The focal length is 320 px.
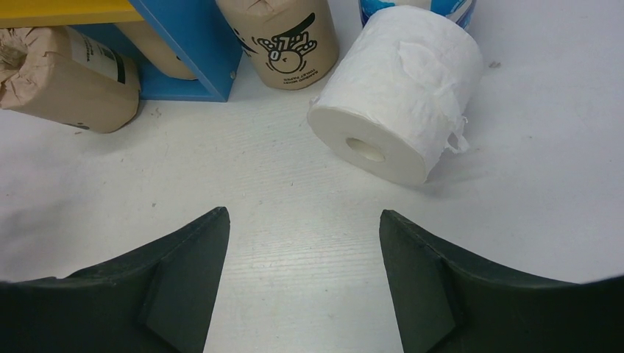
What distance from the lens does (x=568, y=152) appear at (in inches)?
10.87

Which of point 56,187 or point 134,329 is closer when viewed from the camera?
point 134,329

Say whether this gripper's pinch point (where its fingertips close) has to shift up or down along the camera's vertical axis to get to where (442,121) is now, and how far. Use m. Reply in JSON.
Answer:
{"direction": "up", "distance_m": 0.056}

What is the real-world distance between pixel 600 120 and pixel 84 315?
37.8 cm

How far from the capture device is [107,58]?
37.6 centimetres

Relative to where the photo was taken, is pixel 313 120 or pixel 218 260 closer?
pixel 218 260

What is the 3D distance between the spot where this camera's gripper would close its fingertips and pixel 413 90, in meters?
0.127

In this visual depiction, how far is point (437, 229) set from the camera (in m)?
0.281

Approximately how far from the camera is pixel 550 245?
255mm

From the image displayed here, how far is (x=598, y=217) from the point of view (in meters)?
0.254

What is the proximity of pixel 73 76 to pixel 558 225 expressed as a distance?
0.482m

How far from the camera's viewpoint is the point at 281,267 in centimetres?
30.3

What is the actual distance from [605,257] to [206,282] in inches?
11.67

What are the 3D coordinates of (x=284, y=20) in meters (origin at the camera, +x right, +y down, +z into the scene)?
(-0.022, -0.138, 0.281)

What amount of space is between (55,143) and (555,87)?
605 millimetres

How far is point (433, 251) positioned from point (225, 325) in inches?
10.34

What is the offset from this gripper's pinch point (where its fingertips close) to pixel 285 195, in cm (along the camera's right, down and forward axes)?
(-2.1, 0.1, 17.9)

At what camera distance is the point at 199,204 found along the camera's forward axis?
0.350 meters

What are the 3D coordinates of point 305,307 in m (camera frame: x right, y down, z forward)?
(-0.004, 0.118, 0.285)

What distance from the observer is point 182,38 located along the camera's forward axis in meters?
0.306

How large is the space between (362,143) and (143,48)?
0.914ft

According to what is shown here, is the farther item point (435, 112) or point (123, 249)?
point (123, 249)

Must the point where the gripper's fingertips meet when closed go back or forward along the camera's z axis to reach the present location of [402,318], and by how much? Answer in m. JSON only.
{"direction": "back", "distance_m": 0.033}

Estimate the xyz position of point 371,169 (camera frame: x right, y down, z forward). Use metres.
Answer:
(0.059, -0.006, 0.301)

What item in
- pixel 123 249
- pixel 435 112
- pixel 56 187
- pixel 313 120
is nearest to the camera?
pixel 435 112

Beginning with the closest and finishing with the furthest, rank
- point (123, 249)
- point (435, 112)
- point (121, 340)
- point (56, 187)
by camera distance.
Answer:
1. point (121, 340)
2. point (435, 112)
3. point (123, 249)
4. point (56, 187)

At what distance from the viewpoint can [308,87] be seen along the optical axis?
0.368 meters
